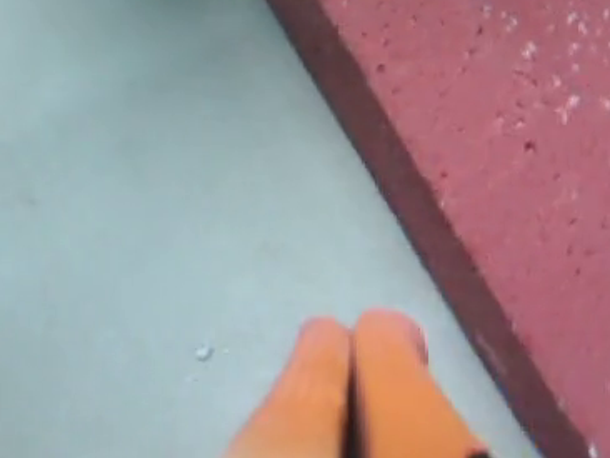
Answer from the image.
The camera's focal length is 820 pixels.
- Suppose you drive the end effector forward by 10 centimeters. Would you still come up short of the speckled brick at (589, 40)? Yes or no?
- No.
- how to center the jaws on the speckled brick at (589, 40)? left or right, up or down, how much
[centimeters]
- Right 5.3 centimeters, up 3.2 centimeters.
